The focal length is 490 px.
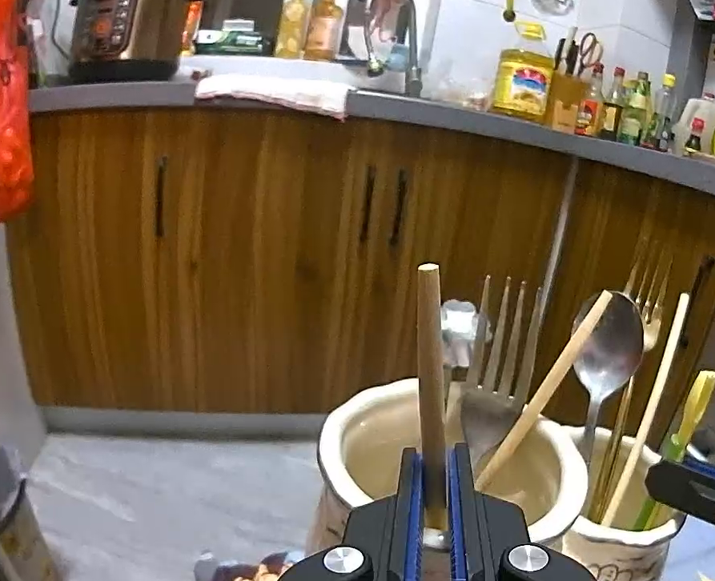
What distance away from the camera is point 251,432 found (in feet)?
3.640

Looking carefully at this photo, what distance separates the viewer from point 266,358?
1038 millimetres

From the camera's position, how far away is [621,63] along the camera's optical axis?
1179 millimetres

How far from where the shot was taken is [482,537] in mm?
81

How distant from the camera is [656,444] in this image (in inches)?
26.37

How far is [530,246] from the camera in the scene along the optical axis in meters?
1.031

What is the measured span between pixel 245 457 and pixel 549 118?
122.2cm

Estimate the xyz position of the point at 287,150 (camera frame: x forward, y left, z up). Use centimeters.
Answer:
(89.0, 13.5, 25.9)

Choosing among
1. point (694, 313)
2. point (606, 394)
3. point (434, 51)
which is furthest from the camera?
point (434, 51)

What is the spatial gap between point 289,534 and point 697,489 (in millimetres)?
874

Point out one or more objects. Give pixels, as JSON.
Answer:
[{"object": "upright chopstick", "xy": [429, 374]}, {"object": "cream jar", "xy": [349, 454]}]

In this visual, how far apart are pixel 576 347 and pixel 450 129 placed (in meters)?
0.819

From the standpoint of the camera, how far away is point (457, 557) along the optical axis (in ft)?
0.253

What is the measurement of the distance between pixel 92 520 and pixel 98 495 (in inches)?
2.81

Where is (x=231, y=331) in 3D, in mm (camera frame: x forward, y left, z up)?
(1002, 262, -81)

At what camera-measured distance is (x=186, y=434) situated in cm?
108.6

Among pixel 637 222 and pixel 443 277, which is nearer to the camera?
pixel 637 222

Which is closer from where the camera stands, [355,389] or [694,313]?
[694,313]
